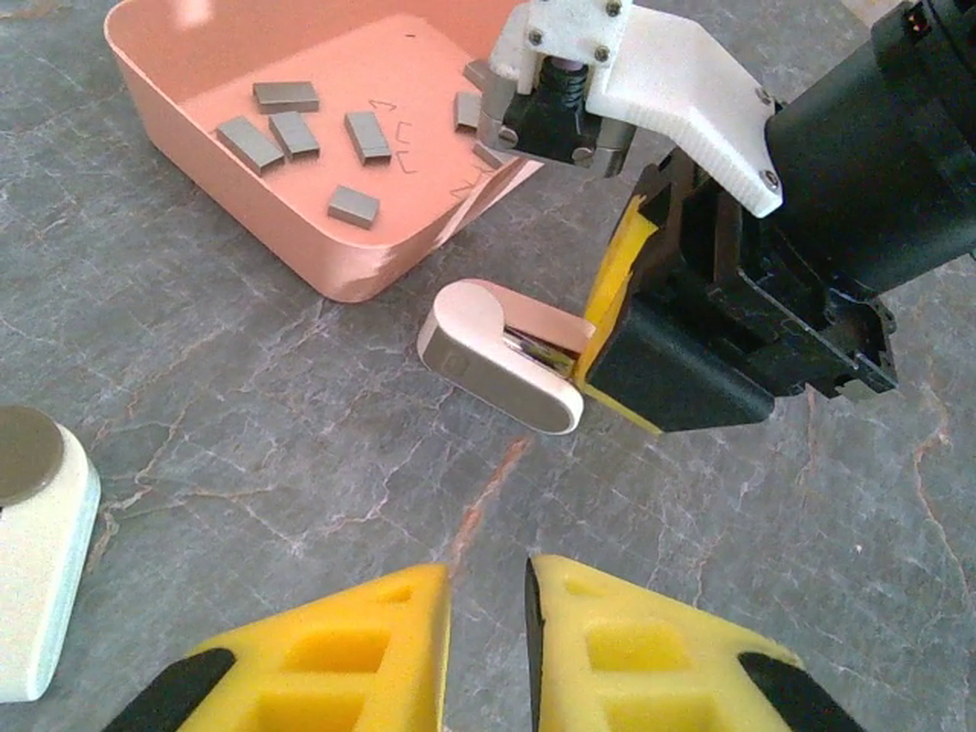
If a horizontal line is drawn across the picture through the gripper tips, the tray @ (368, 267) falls above it.
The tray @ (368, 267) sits 13.4 cm from the gripper's fingertips.
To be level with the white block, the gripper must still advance 3.5 cm.
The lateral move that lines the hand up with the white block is 10.6 cm to the left.
